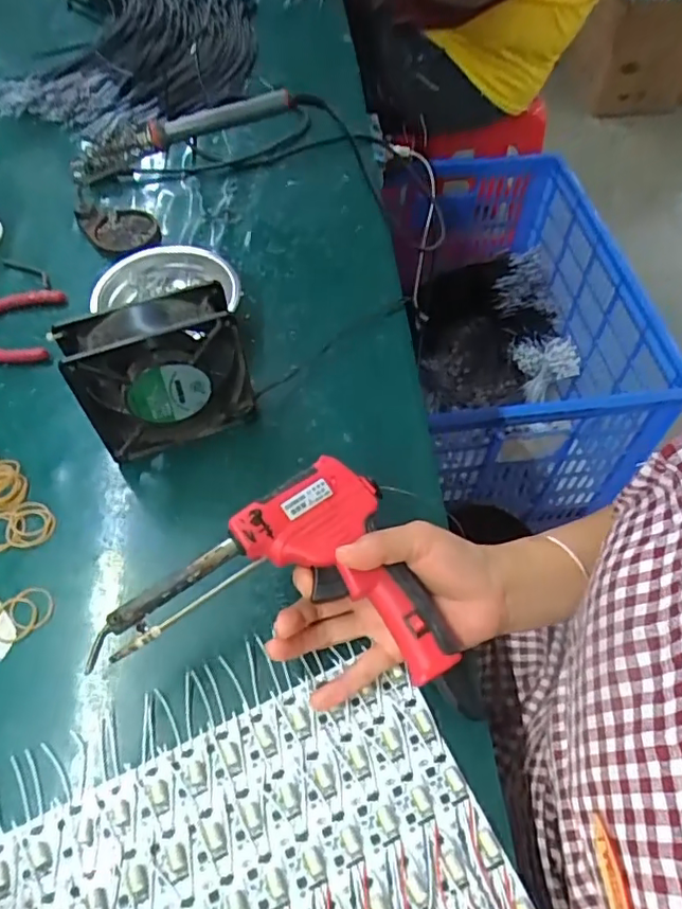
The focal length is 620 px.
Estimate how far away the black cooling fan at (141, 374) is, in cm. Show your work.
Edges: (66, 383), (240, 334)
Real size ≈ 13.5 cm
Size in pixels = √((240 − 66)² + (383 − 334)²) = 181 px
Depth = focal length × real size ÷ size in pixels = 620 × 13.5 ÷ 181 = 46.2 cm
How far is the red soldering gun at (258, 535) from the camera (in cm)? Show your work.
Edges: (92, 646), (459, 660)
Real size ≈ 22.6 cm
Size in pixels = √((459 − 92)² + (660 − 646)²) = 367 px
Depth = focal length × real size ÷ size in pixels = 620 × 22.6 ÷ 367 = 38.2 cm
